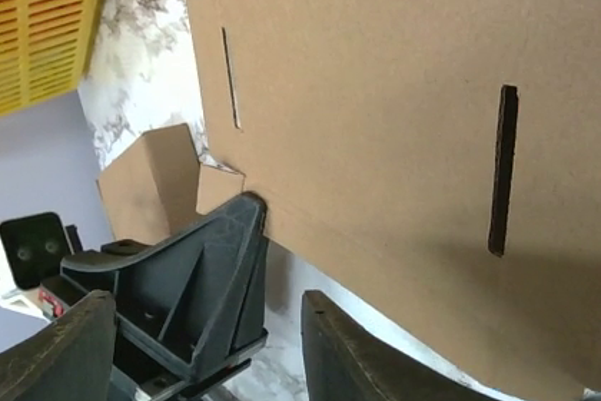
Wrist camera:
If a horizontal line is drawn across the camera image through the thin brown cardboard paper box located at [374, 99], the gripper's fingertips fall below it.
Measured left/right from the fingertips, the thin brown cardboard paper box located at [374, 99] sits 5 centimetres right.
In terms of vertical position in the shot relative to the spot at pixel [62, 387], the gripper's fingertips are further up.
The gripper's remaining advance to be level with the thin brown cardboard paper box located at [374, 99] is 4 centimetres.
